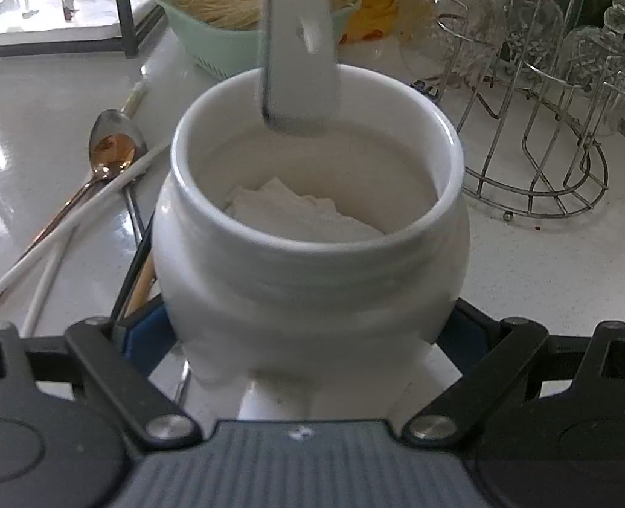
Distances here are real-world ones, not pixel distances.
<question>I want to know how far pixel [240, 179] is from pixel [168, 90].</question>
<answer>Estimated: 25.4 centimeters.</answer>
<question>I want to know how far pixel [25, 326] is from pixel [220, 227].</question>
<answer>Estimated: 17.3 centimeters.</answer>
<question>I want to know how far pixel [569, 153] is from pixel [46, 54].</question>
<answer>Estimated: 47.9 centimeters.</answer>
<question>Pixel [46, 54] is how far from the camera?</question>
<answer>Looks like 34.8 centimeters.</answer>
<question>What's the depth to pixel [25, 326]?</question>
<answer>Close to 18.5 centimeters.</answer>
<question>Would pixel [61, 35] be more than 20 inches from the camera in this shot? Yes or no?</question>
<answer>No</answer>
